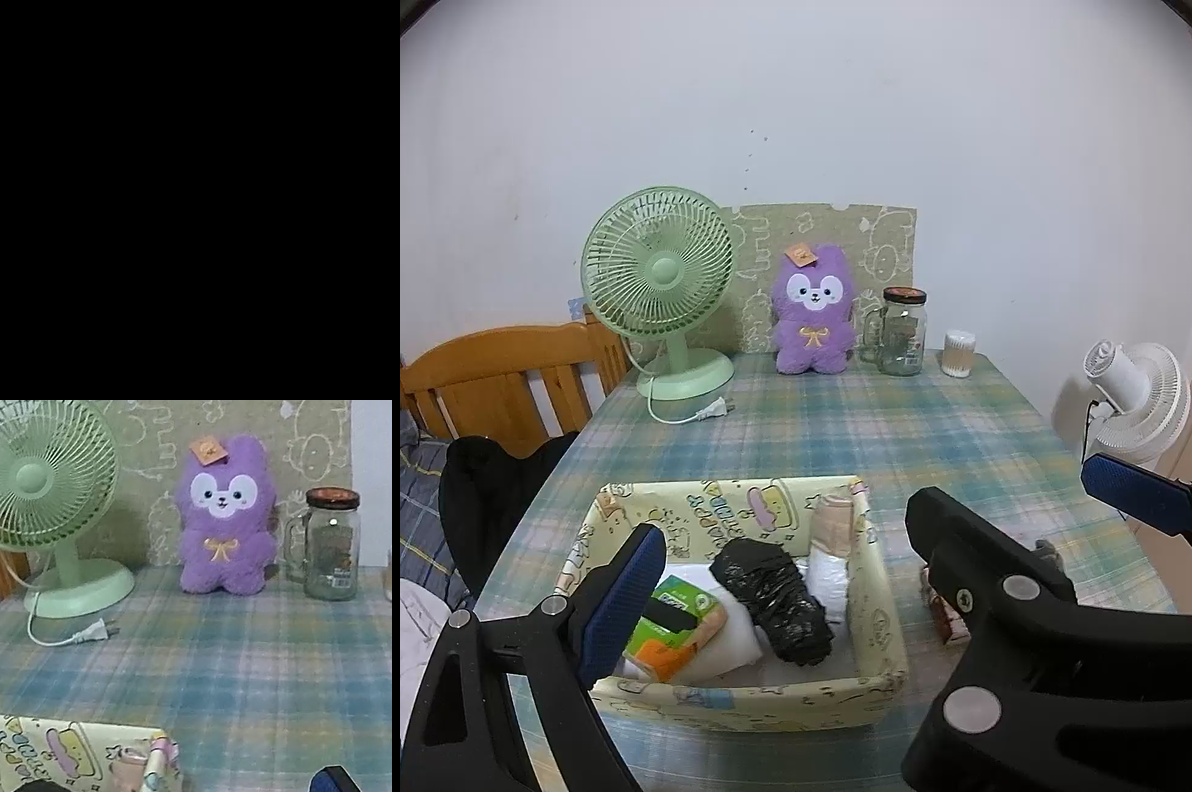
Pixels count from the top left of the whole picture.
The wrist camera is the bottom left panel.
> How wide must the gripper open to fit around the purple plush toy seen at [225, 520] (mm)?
123 mm.
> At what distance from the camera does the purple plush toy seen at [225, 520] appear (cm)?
56.8 cm.
